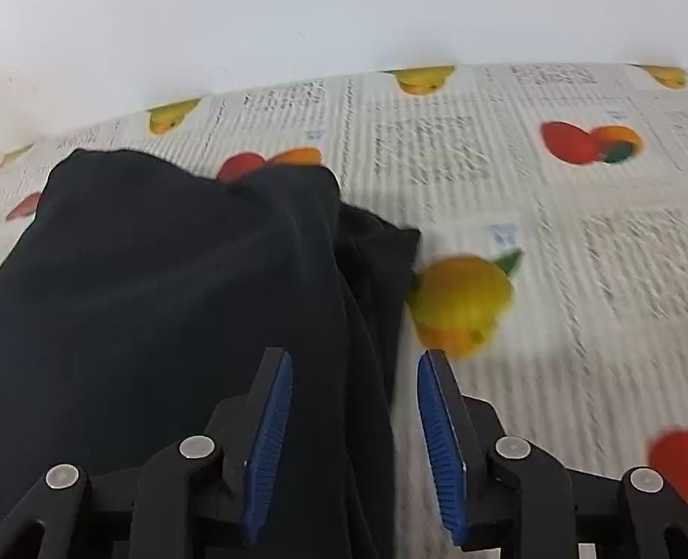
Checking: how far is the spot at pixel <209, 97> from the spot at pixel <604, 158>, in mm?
351 mm

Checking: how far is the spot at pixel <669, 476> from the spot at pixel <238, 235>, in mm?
250 mm

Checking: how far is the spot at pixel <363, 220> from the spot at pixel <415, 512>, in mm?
157 mm

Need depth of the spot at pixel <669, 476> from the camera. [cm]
15.9 cm

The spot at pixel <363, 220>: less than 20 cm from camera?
nope

